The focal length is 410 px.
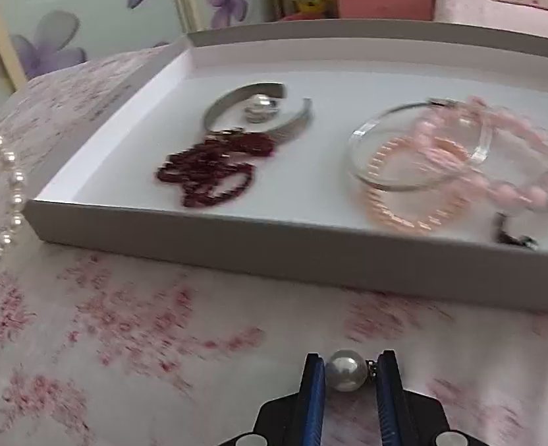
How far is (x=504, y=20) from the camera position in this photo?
3.613 feet

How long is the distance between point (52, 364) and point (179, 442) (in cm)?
7.6

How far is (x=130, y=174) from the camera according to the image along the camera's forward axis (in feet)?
0.778

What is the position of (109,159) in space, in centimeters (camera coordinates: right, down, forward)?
(-11.2, -4.4, 25.7)

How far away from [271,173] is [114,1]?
125.0 centimetres

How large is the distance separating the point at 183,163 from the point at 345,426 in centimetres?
15.7

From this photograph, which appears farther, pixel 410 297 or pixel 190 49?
pixel 190 49

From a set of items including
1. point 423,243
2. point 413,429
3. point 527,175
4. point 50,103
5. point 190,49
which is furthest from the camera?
point 50,103

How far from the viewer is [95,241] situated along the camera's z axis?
7.23 inches

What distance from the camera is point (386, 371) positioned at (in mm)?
102

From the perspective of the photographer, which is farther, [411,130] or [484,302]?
[411,130]

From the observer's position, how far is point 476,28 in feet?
0.771

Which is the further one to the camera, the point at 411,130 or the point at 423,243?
the point at 411,130

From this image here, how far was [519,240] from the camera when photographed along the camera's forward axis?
0.447 feet

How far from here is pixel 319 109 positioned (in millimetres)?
241

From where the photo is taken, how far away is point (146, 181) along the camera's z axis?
0.744 feet

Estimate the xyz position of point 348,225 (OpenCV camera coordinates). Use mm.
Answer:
(31, 1, 169)

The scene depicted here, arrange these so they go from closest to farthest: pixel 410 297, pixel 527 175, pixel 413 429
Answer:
pixel 413 429 < pixel 410 297 < pixel 527 175

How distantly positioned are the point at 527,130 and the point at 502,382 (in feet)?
0.432

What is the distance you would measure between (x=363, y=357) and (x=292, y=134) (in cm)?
13.4

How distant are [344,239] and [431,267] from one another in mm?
29

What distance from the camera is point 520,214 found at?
15.0 cm

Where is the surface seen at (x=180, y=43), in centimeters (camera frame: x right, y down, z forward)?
(-8.4, -15.1, 31.6)
